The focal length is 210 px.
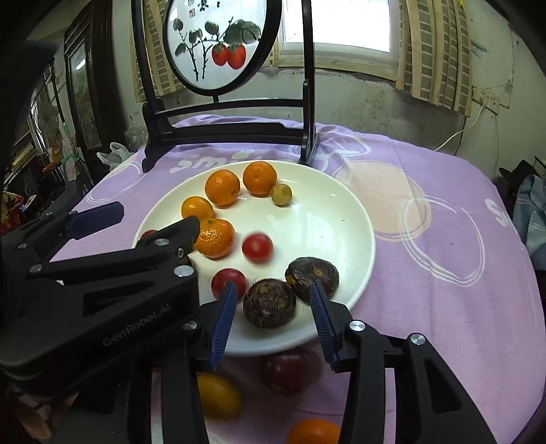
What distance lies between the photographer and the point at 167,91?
794 millimetres

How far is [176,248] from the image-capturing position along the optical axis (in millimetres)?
91

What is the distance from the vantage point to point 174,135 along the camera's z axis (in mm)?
394

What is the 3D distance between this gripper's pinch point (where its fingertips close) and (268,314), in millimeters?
29

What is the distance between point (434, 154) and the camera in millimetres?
334

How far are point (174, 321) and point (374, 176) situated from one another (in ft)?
1.031

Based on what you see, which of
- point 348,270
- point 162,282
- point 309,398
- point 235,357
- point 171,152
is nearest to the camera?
point 162,282

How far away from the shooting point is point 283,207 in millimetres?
260

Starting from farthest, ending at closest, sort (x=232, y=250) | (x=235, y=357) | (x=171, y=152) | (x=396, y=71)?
(x=396, y=71) → (x=171, y=152) → (x=232, y=250) → (x=235, y=357)

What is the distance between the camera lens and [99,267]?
5.6 centimetres

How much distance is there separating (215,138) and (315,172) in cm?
22.6

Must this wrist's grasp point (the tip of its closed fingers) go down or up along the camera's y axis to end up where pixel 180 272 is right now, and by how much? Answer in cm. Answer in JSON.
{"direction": "up", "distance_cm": 2.2}

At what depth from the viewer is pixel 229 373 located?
0.138 m

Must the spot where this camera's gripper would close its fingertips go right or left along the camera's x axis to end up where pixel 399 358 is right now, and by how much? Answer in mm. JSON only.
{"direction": "right", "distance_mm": 49}

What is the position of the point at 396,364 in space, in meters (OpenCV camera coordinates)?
(0.051, 0.055, 0.063)

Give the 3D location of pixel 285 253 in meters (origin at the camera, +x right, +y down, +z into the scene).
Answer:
(0.012, 0.021, 0.213)

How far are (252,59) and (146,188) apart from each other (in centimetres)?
27.5

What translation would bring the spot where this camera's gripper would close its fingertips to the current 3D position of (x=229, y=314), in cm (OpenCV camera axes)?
(-2.3, 0.5, -3.0)

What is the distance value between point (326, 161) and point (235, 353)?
0.318m

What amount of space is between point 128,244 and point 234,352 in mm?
217

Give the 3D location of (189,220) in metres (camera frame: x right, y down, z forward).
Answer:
(-0.050, -0.008, 0.118)

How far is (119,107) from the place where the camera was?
3.220ft

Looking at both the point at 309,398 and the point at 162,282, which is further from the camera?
the point at 309,398

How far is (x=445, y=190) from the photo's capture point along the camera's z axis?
0.258m

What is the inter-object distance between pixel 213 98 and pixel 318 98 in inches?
26.02

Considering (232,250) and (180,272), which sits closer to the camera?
(180,272)
